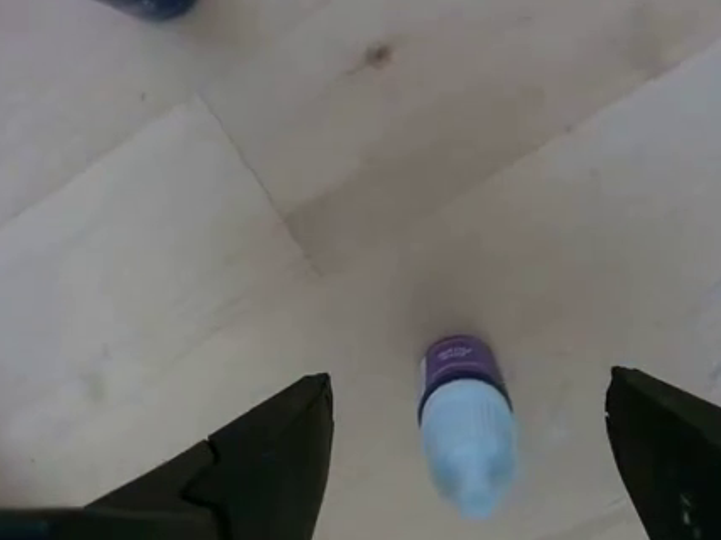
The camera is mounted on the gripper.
Find the distance between the purple cap at (463, 422) and the camera. In inches, please. Leave out the unit.
3.6
How far is the spot at pixel (269, 535) from where the picture was taken? In inches, please. Leave out the unit.
2.9
What is the Euclidean distance between the purple cap at (463, 422) and the spot at pixel (593, 186)? In inches, please. Leave out the unit.
2.3
Compute the depth of the spot at pixel (83, 324) in camera coordinates. In inches, please. Leave out the unit.
5.2
How far into the scene is the spot at pixel (593, 186), counting from the camera? In inches, please. Leave out the unit.
4.4
Where along the depth axis is the spot at pixel (250, 306), counting from the camera? In inches, please. Leave out the unit.
5.0
Estimate the true distance between the spot at pixel (480, 166) and the spot at pixel (677, 280). In inches, please. Leave out the unit.
2.0
Could you work out the distance between the spot at pixel (250, 306) and the spot at pixel (269, 535)? In inches, please. Leave out the unit.
2.4
